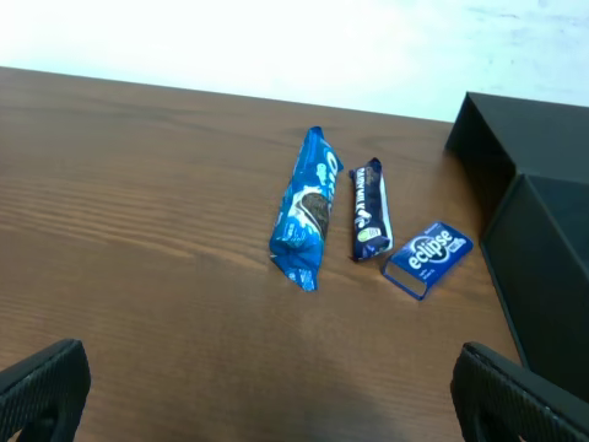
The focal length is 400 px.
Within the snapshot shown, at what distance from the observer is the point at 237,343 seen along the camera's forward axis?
27.2 cm

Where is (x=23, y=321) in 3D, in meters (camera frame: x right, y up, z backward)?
(-0.189, -0.070, -0.263)

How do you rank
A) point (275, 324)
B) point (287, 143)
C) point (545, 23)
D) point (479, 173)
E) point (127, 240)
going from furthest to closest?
point (545, 23) > point (287, 143) > point (479, 173) > point (127, 240) > point (275, 324)

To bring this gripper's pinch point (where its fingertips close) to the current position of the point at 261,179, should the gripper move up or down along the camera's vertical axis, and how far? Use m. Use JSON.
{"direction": "up", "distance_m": 0.078}

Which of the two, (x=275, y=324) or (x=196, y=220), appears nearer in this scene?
(x=275, y=324)

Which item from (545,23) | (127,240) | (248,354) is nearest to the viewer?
(248,354)

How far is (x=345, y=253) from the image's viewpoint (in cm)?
35.3

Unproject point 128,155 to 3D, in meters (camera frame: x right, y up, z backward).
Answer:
(-0.188, 0.074, -0.438)

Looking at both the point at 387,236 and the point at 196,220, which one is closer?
the point at 387,236

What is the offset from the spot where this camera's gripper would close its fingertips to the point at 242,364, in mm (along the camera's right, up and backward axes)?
(-27, -61, -166)

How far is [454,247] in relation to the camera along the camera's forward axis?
341mm

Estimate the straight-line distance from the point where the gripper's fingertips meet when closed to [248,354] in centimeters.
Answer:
18.2

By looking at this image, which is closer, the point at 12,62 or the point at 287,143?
the point at 287,143

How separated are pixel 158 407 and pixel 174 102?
0.44 metres

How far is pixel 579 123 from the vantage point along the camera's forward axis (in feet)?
1.43

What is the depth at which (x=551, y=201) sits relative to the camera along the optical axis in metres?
0.35

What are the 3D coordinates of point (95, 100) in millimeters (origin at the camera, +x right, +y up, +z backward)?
(-282, 171, -543)

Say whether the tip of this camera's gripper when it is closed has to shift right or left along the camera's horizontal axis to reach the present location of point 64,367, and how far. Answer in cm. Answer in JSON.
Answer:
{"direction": "left", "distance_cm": 4.3}

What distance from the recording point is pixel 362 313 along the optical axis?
304mm

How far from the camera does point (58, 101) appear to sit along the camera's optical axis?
52.8 cm

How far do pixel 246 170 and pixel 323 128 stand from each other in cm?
15.2

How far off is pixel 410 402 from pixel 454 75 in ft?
1.63

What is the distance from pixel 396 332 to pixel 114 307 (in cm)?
20.6

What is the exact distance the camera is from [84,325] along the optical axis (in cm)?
26.7

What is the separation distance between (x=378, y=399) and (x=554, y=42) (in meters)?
0.56

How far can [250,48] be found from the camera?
58.7 cm

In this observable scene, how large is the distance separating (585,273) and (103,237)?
0.35 meters
